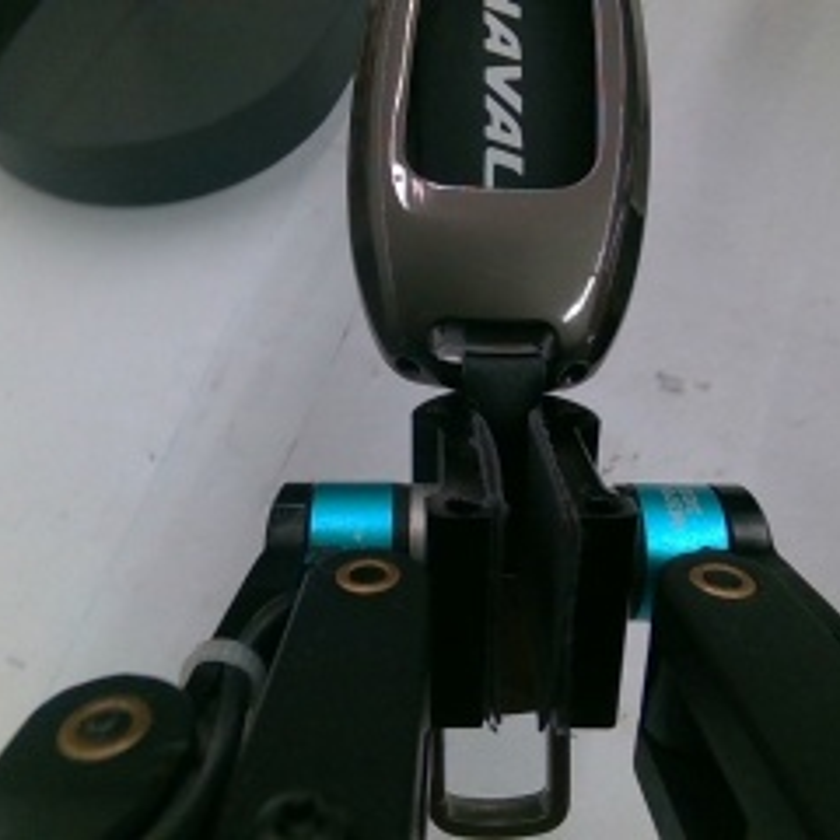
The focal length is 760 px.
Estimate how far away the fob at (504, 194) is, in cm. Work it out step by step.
Physical size ≈ 3.6 cm
Opposite edges: (351, 194), (645, 194)
Apparent size = 645 - 351 = 294 px
Depth = focal length × physical size / apparent size = 760 × 3.6 / 294 = 9.3 cm
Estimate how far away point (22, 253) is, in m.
0.254
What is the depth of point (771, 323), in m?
0.237
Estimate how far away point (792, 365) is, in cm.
23.1
